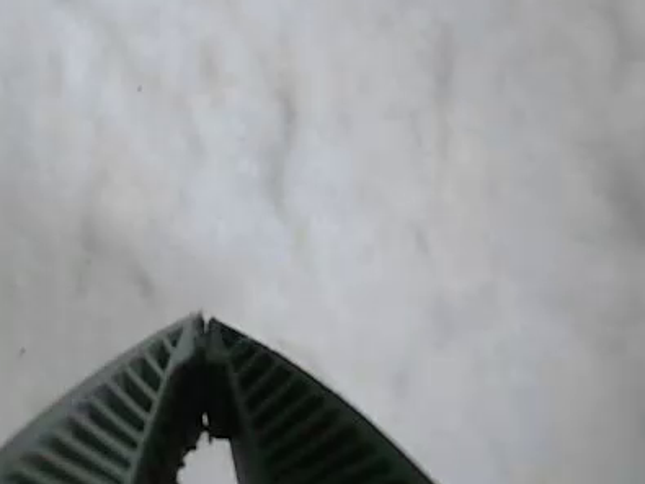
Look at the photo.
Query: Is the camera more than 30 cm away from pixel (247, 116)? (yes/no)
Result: no
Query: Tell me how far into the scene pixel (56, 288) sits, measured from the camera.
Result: 15.2 cm
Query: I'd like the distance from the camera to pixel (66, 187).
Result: 15.0 cm
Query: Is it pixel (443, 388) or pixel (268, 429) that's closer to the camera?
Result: pixel (268, 429)
